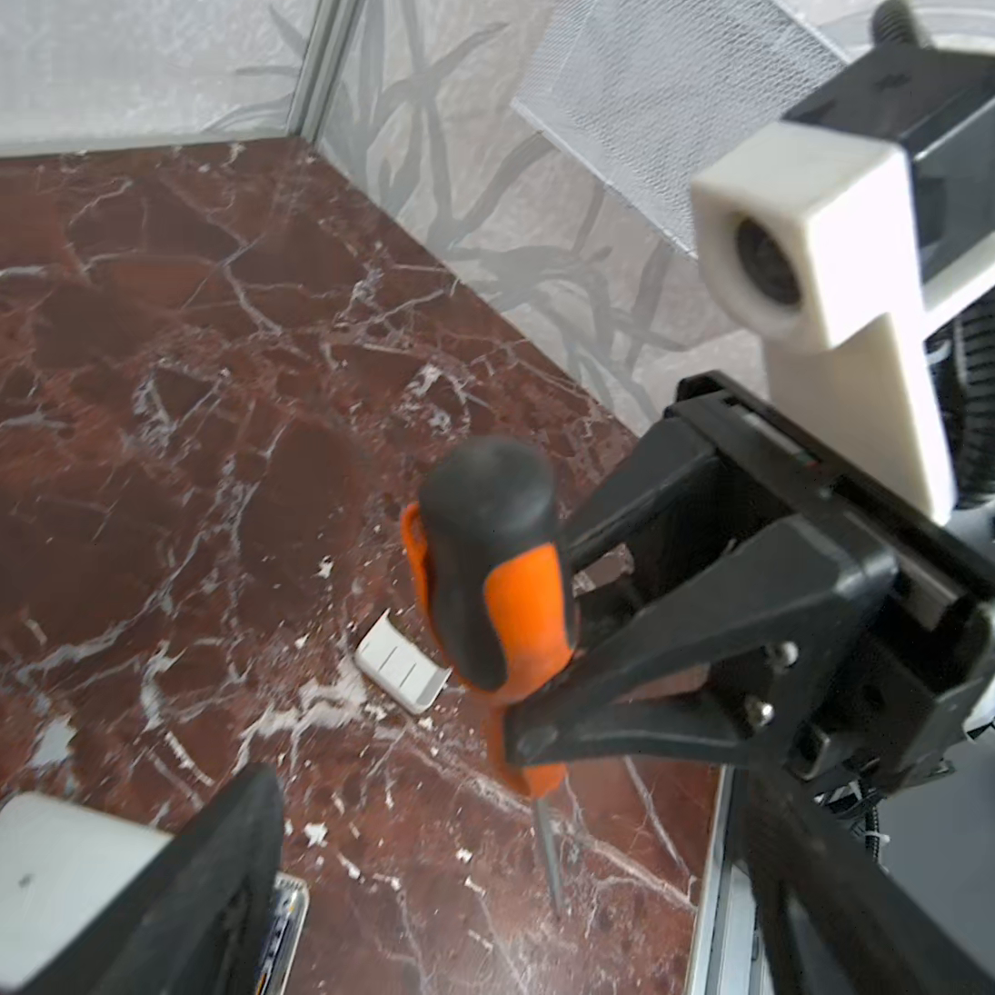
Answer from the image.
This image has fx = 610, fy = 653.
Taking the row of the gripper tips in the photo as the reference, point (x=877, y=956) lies below it.
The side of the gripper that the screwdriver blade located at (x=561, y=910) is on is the right.
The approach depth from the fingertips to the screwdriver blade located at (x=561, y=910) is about 13.3 centimetres.
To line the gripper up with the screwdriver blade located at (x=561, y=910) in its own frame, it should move 2.9 centimetres to the right and 27.7 centimetres down.
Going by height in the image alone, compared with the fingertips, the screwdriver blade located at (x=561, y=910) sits lower.
